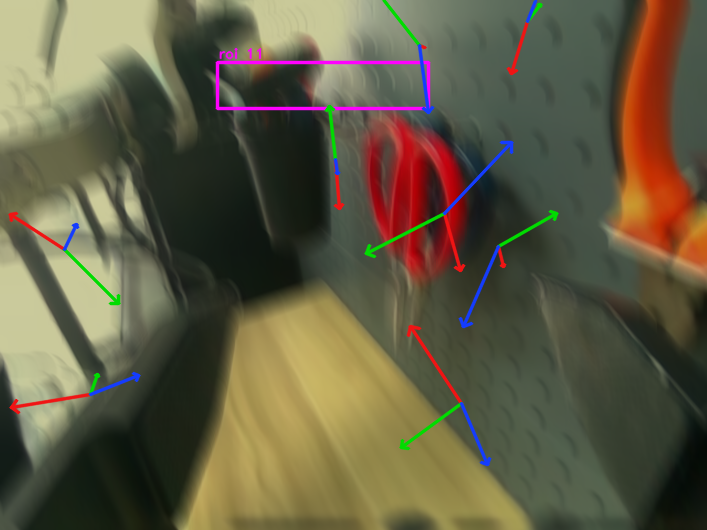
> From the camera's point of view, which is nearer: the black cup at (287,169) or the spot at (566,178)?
The spot at (566,178)
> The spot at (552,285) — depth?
10.1 cm
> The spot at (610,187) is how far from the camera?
18.0 cm
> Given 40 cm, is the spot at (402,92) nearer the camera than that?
Yes
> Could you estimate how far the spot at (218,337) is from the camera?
9.3 cm
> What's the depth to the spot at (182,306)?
8.8 cm
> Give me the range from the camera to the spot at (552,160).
20.2 cm
